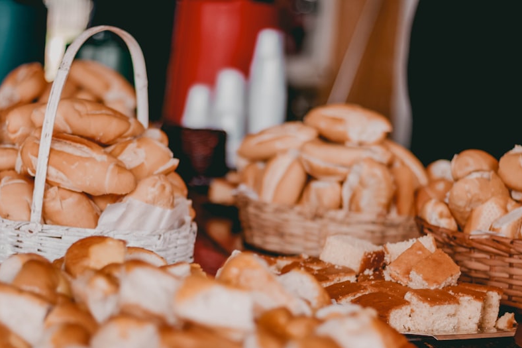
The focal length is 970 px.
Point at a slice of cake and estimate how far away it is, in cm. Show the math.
Position in the image: (352, 252)
Endpoints: (322, 247), (383, 258)
Size in pixels = √((383 - 322)² + (258 - 247)²) = 62 px
Real size ≈ 8.1 cm
Distance from the camera = focal length × real size / size in pixels = 970 × 8.1 / 62 = 126.7 cm
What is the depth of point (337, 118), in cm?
159.4
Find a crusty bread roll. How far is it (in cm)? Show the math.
Position in the image: (77, 166)
Endpoints: (20, 148), (136, 183)
Size in pixels = √((136 - 20)² + (183 - 148)²) = 121 px
Real size ≈ 15.5 cm
Distance from the camera = focal length × real size / size in pixels = 970 × 15.5 / 121 = 124.3 cm
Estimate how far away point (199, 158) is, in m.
1.90
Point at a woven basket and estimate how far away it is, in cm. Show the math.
Position in the image: (61, 236)
Endpoints: (42, 254), (141, 52)
Size in pixels = √((141 - 42)² + (254 - 52)²) = 225 px
Real size ≈ 28.8 cm
Distance from the camera = focal length × real size / size in pixels = 970 × 28.8 / 225 = 124.2 cm
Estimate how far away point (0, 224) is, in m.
1.24
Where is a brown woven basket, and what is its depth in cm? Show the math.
Position in the image: (314, 227)
Endpoints: (241, 224), (418, 231)
Size in pixels = √((418 - 241)² + (231 - 224)²) = 177 px
Real size ≈ 27.4 cm
Distance from the camera = focal length × real size / size in pixels = 970 × 27.4 / 177 = 150.2 cm
